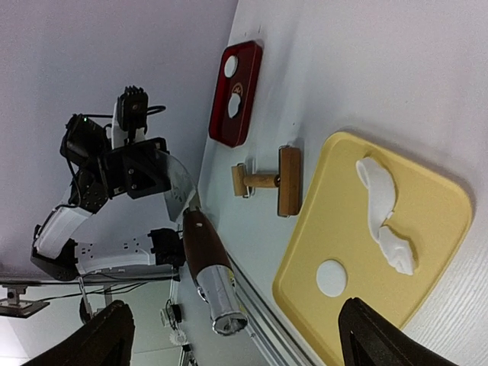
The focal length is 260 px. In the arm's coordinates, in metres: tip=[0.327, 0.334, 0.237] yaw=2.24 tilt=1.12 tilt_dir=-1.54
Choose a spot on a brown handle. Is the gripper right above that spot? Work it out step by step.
Brown handle: pixel (258, 181)
Spot straight below the gripper: (436, 244)
Error right in the image ≈ -0.295 m
Error up in the image ≈ 0.093 m
Image right, in the arm's axes = (cos(yaw), sin(yaw)) = (cos(2.24), sin(2.24)) = (-0.620, 0.784)
Image up, in the arm's axes = (-sin(yaw), cos(yaw)) = (-0.784, -0.620)
Move = error right × image right + error up × image up = -0.295 × (-0.620, 0.784) + 0.093 × (-0.784, -0.620) = (0.110, -0.289) m
Goal = tip + move = (0.327, 0.334) + (0.110, -0.289) = (0.437, 0.045) m
Length of the move = √(0.110² + (-0.289)²) = 0.309 m
Lined up (within 0.02 m)? 0.309 ≥ 0.02, so no
